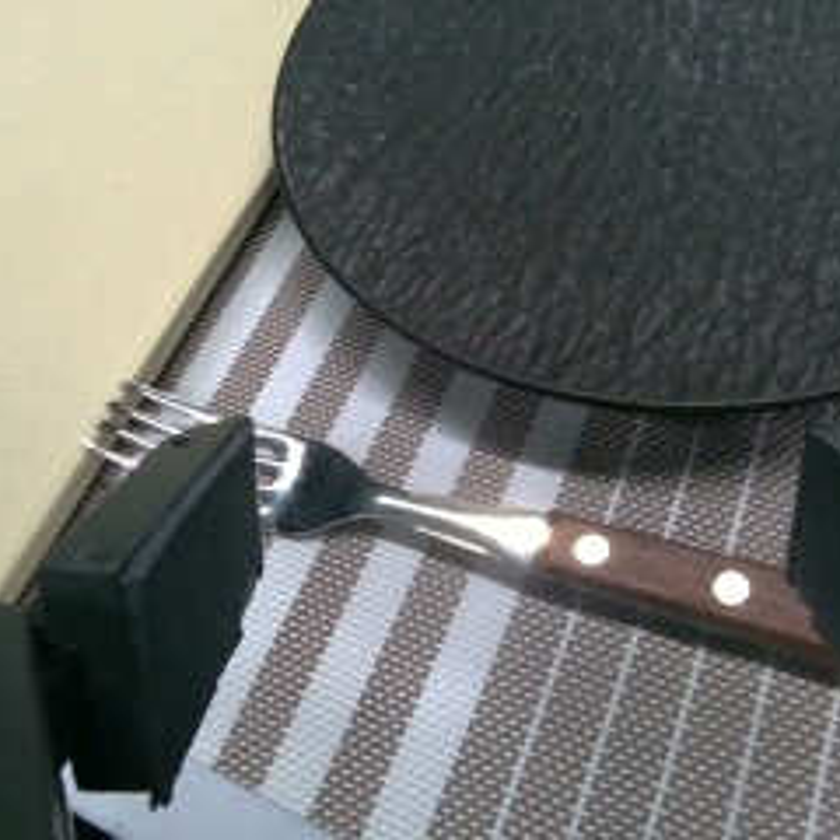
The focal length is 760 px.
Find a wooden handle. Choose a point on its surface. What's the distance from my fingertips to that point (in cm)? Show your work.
Where the fingertips would meet: pixel (514, 463), depth ≈ 11.2 cm
Wooden handle: pixel (726, 593), depth ≈ 14.5 cm
Forward = object depth − fingertip depth = 14.5 − 11.2 = 3.3 cm
Right of the fingertips ≈ 4.3 cm
Down from the fingertips ≈ 2.7 cm
Distance = √(forward² + right² + down²) = √(3.3² + 4.3² + 2.7²) = 6.1 cm
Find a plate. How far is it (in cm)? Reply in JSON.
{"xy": [673, 201], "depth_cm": 18.9}
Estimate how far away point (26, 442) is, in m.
0.196
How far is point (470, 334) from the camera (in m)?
0.169
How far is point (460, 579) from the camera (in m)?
0.166
